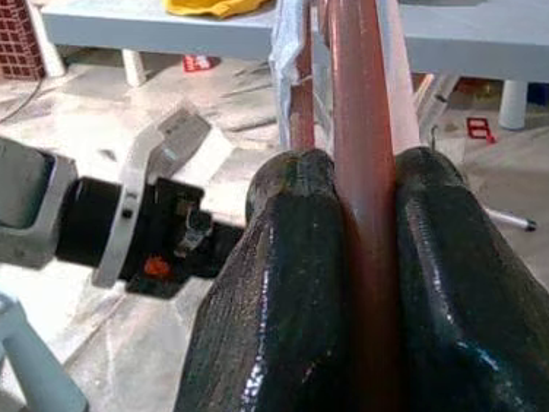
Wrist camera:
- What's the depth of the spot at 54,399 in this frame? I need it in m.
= 1.103
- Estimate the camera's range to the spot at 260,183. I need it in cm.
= 8.7
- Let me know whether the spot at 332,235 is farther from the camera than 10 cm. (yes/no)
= no
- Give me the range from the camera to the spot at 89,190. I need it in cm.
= 36.2
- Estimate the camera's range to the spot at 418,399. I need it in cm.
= 6.2
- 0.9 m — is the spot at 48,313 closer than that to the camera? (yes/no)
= no
